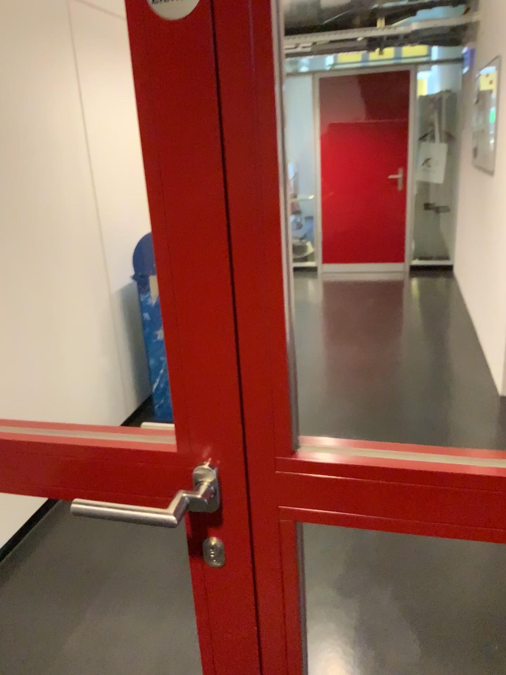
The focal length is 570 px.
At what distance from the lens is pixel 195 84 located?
57cm

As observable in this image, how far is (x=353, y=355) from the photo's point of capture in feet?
5.13

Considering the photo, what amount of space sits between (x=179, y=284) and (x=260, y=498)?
289 millimetres

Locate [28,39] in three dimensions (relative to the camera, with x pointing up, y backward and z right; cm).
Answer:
(118, -225, -90)

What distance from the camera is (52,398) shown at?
248 centimetres

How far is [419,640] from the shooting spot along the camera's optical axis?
1.73 meters

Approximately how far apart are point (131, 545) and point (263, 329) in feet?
6.09

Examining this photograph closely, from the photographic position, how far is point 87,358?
2748mm

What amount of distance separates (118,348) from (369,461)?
8.36 ft

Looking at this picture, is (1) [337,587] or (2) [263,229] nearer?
(2) [263,229]

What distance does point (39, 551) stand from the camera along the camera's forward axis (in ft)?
7.29

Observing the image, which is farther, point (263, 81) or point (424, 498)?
point (424, 498)

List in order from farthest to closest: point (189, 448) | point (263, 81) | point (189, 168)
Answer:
point (189, 448) → point (189, 168) → point (263, 81)

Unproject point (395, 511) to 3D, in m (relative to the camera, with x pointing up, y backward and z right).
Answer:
(-0.21, -0.68, 0.17)

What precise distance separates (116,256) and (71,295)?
1.65ft

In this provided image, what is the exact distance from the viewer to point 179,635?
180cm

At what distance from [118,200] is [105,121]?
0.39 meters

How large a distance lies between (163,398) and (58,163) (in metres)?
1.40

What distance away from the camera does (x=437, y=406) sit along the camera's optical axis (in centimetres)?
152

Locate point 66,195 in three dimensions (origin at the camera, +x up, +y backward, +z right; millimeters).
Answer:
(630, -2539, -844)

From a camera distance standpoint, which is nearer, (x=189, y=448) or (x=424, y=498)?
(x=424, y=498)

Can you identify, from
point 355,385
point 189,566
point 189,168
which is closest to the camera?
point 189,168

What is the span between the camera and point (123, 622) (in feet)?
6.13
